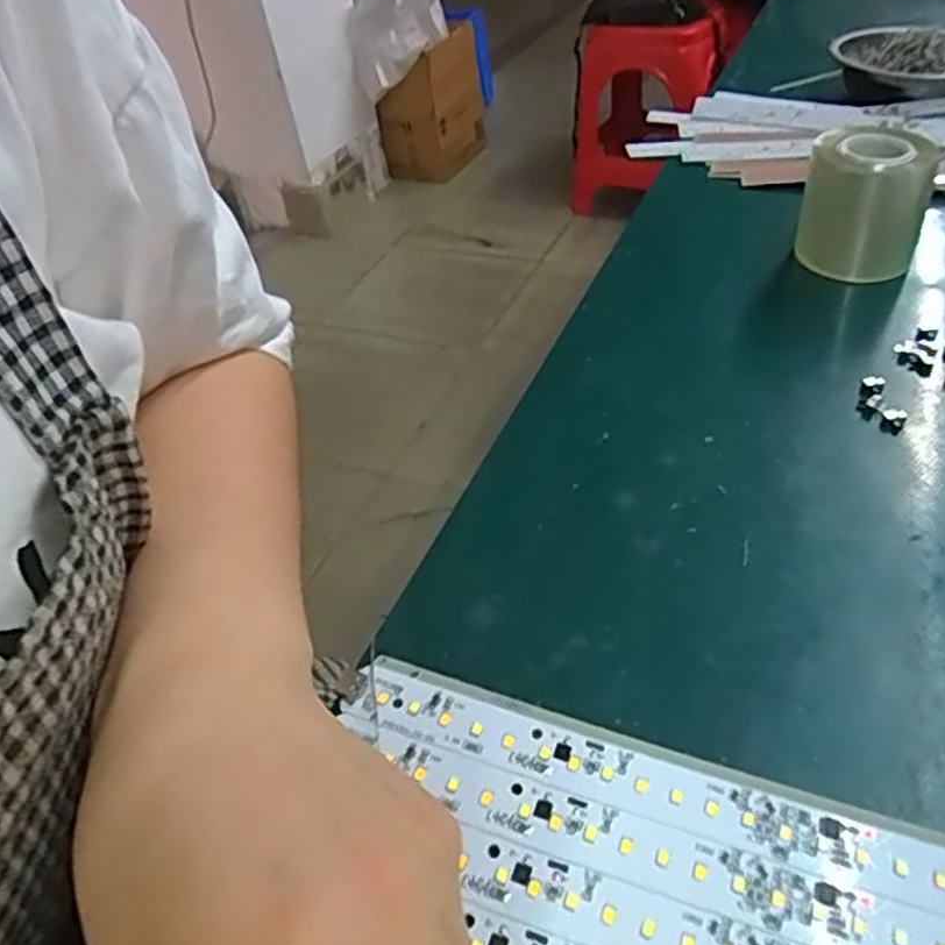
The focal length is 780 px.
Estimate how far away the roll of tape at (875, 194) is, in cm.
43.4
